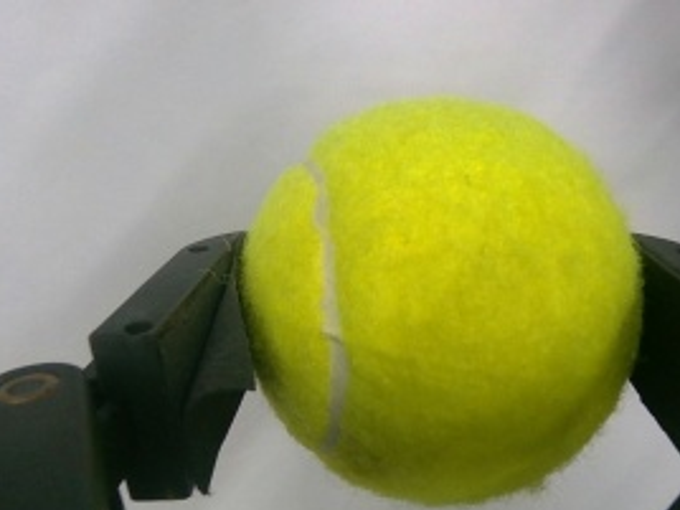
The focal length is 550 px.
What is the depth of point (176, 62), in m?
0.164
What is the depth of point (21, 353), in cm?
17.2
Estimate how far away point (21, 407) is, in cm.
6.6
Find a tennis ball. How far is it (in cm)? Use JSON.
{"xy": [445, 298], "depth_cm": 7.5}
